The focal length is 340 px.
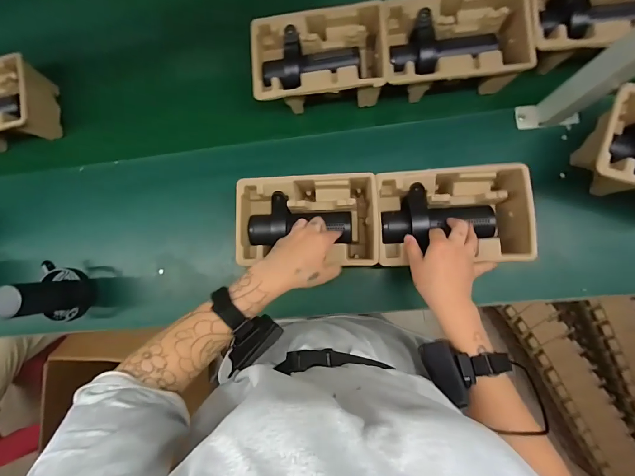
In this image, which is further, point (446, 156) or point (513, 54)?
point (446, 156)

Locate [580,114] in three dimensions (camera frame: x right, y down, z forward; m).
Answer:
(0.449, -0.214, 0.631)

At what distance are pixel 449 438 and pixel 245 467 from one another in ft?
0.450

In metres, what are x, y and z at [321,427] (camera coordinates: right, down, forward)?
(0.002, 0.130, 0.241)

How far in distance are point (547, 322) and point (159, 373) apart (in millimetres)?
1134

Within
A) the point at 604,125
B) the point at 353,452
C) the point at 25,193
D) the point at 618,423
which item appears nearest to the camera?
the point at 353,452

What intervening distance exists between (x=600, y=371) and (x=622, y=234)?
0.712 m

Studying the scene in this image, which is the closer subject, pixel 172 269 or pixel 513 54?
pixel 513 54

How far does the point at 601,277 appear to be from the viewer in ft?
2.246

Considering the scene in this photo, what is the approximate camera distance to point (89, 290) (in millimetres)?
651

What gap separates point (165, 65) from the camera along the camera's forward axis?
2.505ft

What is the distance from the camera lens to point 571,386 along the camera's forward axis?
1067mm

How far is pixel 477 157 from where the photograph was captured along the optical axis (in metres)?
0.778

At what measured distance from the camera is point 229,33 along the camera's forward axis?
808 millimetres

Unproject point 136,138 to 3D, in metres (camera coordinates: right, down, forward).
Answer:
(-0.424, -0.231, 0.767)

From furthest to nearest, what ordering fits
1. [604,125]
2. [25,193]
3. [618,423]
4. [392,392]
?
1. [618,423]
2. [25,193]
3. [604,125]
4. [392,392]

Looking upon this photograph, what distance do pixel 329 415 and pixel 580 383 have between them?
1152 mm

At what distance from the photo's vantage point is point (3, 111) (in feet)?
1.988

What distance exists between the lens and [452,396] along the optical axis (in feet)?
1.288

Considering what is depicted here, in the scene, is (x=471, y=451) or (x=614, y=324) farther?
(x=614, y=324)

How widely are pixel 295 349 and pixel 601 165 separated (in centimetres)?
51.2

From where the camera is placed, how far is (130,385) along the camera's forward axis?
33.1cm

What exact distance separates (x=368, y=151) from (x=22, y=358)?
3.712ft
